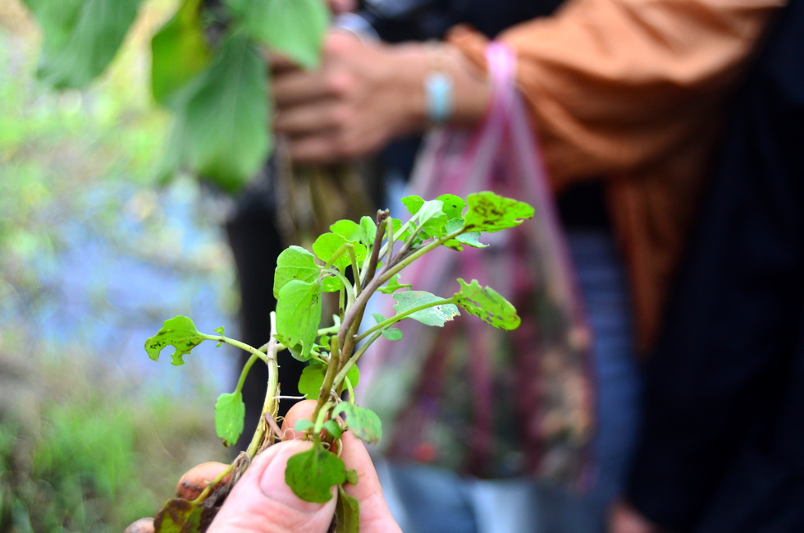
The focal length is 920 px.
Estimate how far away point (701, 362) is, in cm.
76.9
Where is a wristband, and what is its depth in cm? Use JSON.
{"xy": [438, 92], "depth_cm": 77.9}
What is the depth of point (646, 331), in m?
0.849
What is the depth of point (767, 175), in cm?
71.9
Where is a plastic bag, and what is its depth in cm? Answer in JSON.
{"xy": [481, 362], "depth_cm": 81.2}
